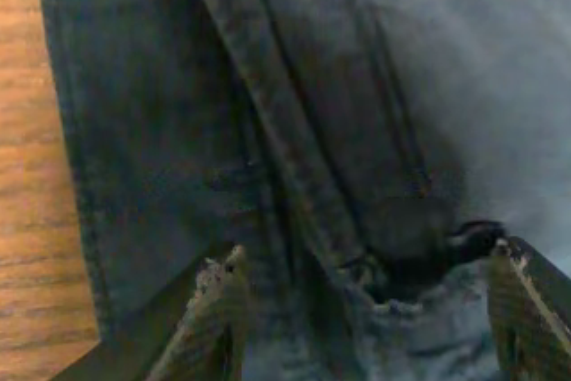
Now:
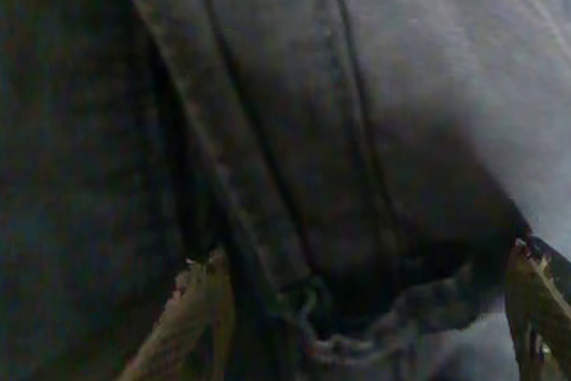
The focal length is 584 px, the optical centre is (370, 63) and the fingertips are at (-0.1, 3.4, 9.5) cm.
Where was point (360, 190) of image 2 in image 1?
[404, 176]
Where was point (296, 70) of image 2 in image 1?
[344, 79]
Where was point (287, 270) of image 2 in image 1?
[345, 249]
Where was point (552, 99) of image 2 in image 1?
[556, 91]
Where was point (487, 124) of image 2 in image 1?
[501, 114]
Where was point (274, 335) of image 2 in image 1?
[343, 302]
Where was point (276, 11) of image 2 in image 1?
[326, 31]
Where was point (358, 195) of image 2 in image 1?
[403, 181]
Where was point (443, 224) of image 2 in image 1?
[475, 202]
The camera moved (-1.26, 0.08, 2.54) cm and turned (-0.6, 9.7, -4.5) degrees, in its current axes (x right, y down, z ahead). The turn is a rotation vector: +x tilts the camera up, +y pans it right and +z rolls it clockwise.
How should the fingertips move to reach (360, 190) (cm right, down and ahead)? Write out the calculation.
Same point in image 1: (404, 176)
Lens distortion: small
With the camera's turn undone = (404, 176) rotated by (0.6, -9.7, 4.5) degrees = (296, 169)
Shift in x = 296 - 360 = -64 px
Pixels from centre = 296 - 370 = -74 px
Depth = (focal length * move right - pixels from centre * move ahead) / shift = (584 * (-1.26) - (-74) * 2.54) / (-64) = (-735.84 - (-187.96)) / (-64) = -547.88 / (-64) = 8.6 cm
Right of the camera = (x - centre x) * depth / focal length = (360 - 370) * 8.6 / 584 = -0.1 cm
Down from the camera = (y - centre y) * depth / focal length = (190 - 63) * 8.6 / 584 = 1.9 cm
Offset = (right, down, depth) - fingertips = (-0.1, 1.9, 8.6) - (-0.1, 3.4, 9.5) = (0.0, -1.5, -0.9) cm
Between the fingers? maybe
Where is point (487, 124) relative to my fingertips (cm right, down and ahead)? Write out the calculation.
Same point in image 1: (501, 114)
Lens distortion: small
With the camera's turn undone = (501, 114) rotated by (0.6, -9.7, 4.5) degrees = (396, 113)
Shift in x = 396 - 487 = -91 px
Pixels from centre = 396 - 370 = 26 px
Depth = (focal length * move right - pixels from centre * move ahead) / shift = (584 * (-1.26) - 26 * 2.54) / (-91) = (-735.84 - 66.04) / (-91) = -801.88 / (-91) = 8.8 cm
Right of the camera = (x - centre x) * depth / focal length = (487 - 370) * 8.8 / 584 = 1.8 cm
Down from the camera = (y - centre y) * depth / focal length = (124 - 63) * 8.8 / 584 = 0.9 cm
Offset = (right, down, depth) - fingertips = (1.8, 0.9, 8.8) - (-0.1, 3.4, 9.5) = (1.9, -2.5, -0.7) cm
Between the fingers? no
